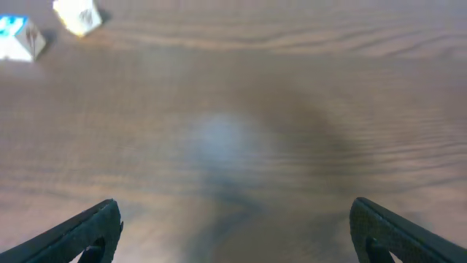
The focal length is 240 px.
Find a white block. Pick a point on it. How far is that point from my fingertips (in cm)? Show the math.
Where the fingertips would meet: pixel (230, 217), depth ≈ 9.5 cm
White block: pixel (22, 39), depth ≈ 23.7 cm
Forward = object depth − fingertip depth = 23.7 − 9.5 = 14.2 cm
Right of the fingertips ≈ -21.1 cm
Down from the fingertips ≈ -12.7 cm
Straight-line distance = √(forward² + right² + down²) = √(14.2² + (-21.1)² + (-12.7)²) = 28.4 cm
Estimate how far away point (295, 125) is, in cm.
22.6
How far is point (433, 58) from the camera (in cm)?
28.3
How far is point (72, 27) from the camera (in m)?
0.27
